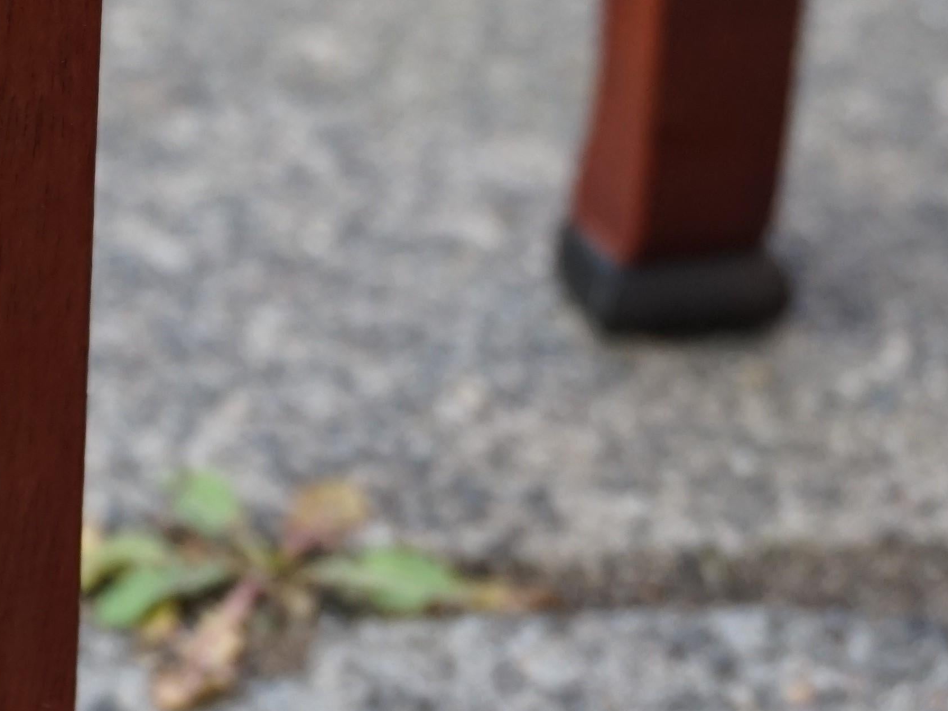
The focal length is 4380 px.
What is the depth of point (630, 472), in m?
0.68
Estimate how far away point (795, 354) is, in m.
0.71
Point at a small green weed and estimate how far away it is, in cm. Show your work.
Location: (257, 580)
Edges: (84, 591), (528, 597)
Apparent size = √((528 − 84)² + (597 − 591)²) = 444 px
Real size ≈ 6.5 cm
Distance from the camera = focal length × real size / apparent size = 4380 × 6.5 / 444 = 64.1 cm
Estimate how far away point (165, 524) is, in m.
0.66
